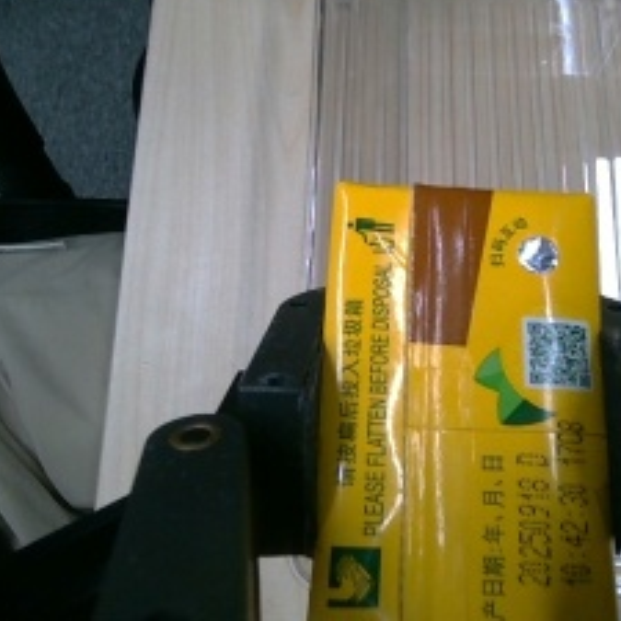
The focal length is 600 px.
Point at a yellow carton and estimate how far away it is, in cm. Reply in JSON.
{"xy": [467, 534], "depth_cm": 6.8}
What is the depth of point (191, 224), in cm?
25.4
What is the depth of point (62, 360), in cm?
32.2
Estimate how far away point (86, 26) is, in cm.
96.0
